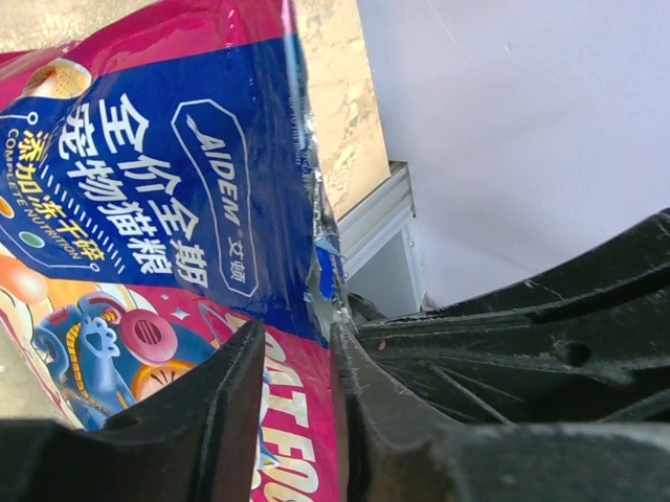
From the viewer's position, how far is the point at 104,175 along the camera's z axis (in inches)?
6.72

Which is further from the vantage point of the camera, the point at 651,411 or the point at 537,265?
the point at 537,265

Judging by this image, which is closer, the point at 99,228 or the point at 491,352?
the point at 491,352

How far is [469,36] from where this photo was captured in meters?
0.525

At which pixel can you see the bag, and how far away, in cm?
(294, 333), 16.3 cm

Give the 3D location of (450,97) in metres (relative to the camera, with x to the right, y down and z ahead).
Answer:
(0.149, -0.198, 0.584)

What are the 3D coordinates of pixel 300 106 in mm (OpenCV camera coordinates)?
(-10, -40, 124)

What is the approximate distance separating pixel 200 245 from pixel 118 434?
4.89 inches

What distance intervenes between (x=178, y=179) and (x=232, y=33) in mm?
57

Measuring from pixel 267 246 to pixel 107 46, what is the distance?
94 millimetres

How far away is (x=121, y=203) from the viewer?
179mm

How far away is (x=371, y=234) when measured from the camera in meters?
0.673

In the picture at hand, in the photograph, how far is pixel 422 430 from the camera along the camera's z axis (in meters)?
0.068

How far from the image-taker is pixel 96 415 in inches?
10.70

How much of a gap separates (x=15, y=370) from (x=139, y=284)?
234 millimetres

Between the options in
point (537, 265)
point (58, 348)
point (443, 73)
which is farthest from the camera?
point (537, 265)

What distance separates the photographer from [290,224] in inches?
5.62

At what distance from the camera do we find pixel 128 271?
0.687 feet
